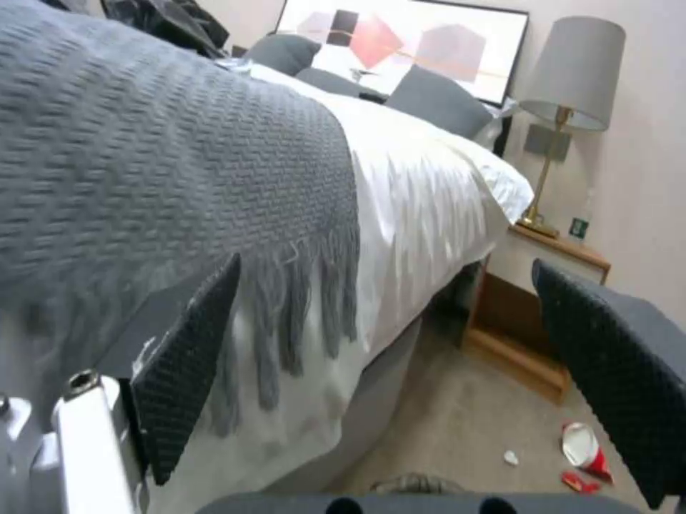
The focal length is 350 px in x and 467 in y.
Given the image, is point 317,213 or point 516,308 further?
point 516,308

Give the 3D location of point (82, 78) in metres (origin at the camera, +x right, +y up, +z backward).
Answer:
(-0.123, 0.064, -0.163)

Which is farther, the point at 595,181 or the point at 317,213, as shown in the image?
the point at 595,181

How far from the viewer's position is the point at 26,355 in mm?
146

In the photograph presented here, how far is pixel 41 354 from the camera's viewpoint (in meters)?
0.150

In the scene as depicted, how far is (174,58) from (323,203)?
0.145 meters

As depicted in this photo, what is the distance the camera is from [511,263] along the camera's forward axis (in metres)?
1.265

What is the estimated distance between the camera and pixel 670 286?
50.79 inches

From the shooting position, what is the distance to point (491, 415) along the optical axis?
3.572 ft

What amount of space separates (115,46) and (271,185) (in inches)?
4.50

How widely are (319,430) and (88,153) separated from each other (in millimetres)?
323

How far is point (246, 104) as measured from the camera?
25.5 cm

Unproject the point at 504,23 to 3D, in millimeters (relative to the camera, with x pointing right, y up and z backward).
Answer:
(692, 748, -1457)

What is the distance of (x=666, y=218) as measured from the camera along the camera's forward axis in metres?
1.280

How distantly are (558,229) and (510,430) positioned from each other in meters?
0.728

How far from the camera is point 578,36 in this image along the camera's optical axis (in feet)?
3.906

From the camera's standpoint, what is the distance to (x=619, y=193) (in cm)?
133.8

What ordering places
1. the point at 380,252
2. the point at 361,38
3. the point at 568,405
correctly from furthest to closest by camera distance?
the point at 361,38, the point at 568,405, the point at 380,252

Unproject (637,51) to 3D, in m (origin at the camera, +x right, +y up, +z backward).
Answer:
(1.117, 0.584, -1.284)

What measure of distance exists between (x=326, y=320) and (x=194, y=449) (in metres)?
0.144

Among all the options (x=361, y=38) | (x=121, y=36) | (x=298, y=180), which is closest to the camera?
(x=121, y=36)

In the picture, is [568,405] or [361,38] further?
[361,38]

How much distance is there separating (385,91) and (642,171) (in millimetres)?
1048
